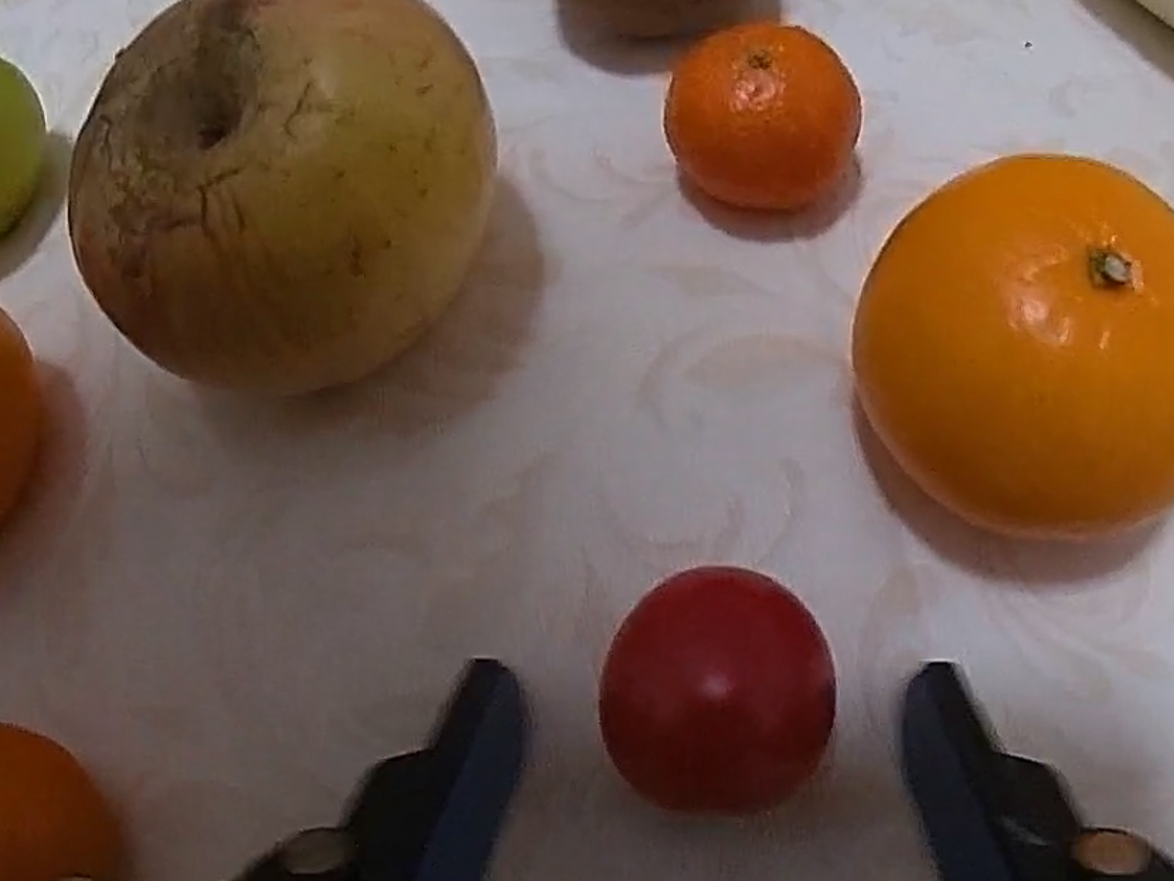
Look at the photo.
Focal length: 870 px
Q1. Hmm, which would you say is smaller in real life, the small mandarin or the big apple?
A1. the small mandarin

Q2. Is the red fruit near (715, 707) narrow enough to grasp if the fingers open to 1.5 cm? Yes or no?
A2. no

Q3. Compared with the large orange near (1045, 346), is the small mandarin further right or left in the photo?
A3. left

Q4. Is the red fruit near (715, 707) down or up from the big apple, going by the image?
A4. down

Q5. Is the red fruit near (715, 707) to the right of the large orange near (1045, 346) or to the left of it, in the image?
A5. left

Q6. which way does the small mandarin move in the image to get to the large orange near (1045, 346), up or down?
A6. down

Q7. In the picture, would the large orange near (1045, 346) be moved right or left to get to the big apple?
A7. left

